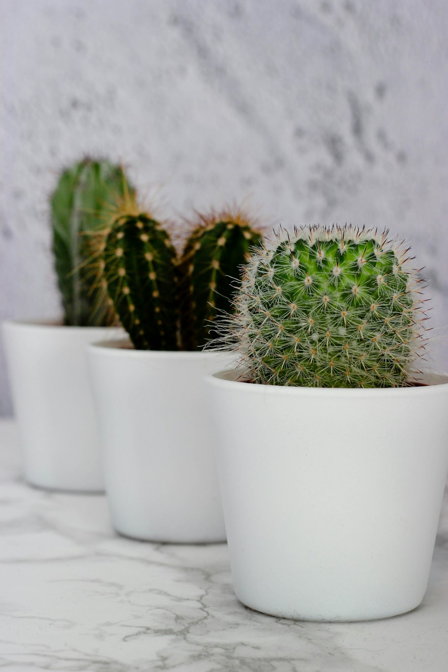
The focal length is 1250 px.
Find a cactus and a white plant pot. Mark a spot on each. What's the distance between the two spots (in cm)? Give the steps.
Cactus: pixel (329, 310), depth ≈ 35.7 cm
White plant pot: pixel (157, 442), depth ≈ 42.9 cm
Gap across the image ≈ 6.9 cm
Depth gap = 42.9 - 35.7 = 7.2 cm
Straight-line distance = √(gap across the image² + depth gap²) = √(6.9² + 7.2²) = 10.0 cm
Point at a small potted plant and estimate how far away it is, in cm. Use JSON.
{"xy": [163, 372], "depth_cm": 42.5}
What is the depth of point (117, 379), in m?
0.433
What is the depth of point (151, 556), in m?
0.420
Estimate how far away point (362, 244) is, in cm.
36.4
